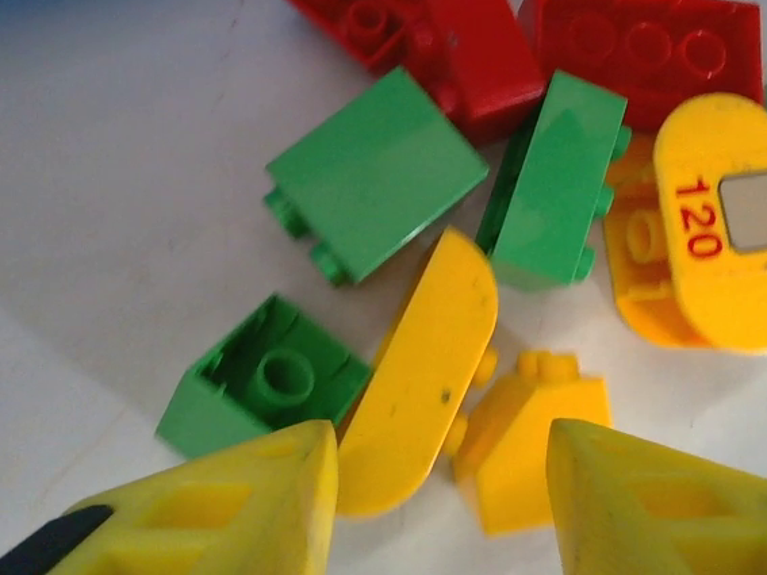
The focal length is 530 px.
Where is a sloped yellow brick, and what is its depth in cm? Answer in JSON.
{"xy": [528, 434], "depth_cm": 11.3}
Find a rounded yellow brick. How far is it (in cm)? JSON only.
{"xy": [411, 394], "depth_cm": 11.0}
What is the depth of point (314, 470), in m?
0.079
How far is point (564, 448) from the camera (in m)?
0.081
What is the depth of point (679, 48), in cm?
14.1
